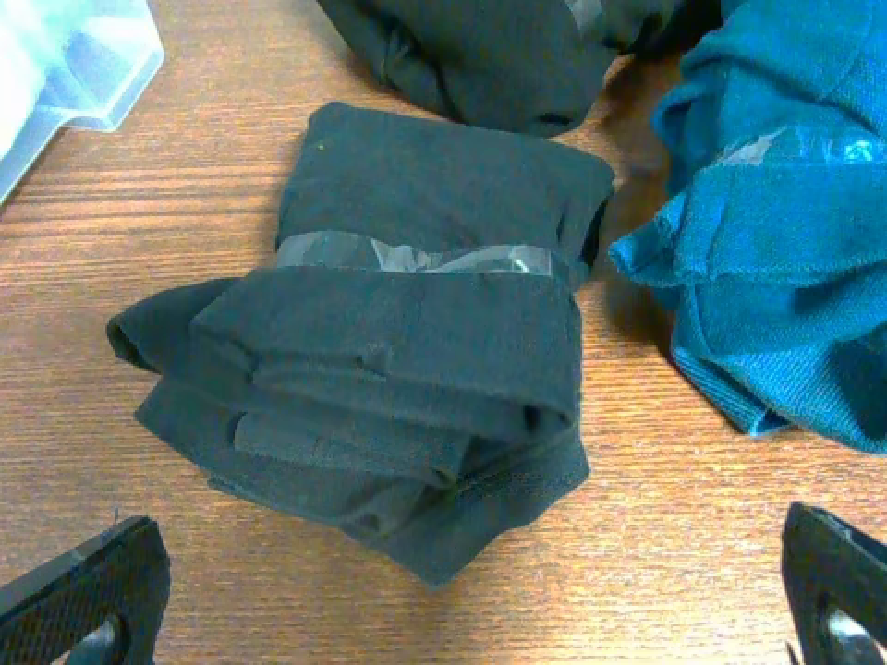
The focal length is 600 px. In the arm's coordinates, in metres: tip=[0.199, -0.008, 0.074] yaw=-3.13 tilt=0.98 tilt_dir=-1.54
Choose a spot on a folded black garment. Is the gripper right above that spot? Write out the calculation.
Folded black garment: at (398, 370)
Where the gripper would land: (456, 614)
Offset right in the picture: about -0.014 m
Offset up in the picture: about 0.054 m
Picture right, in the arm's axes = (cos(yaw), sin(yaw)) = (cos(-3.13), sin(-3.13)) = (-1.000, -0.012)
Picture up, in the arm's axes = (-sin(yaw), cos(yaw)) = (0.012, -1.000)
Move = offset right * picture right + offset up * picture up = -0.014 * (-1.000, -0.012) + 0.054 * (0.012, -1.000) = (0.015, -0.054) m
New position = tip + move = (0.199, -0.008) + (0.015, -0.054) = (0.214, -0.062) m
Distance to move = sqrt(0.015^2 + (-0.054)^2) = 0.056 m
Lined up (within 0.02 m)? 0.056 >= 0.02, so no
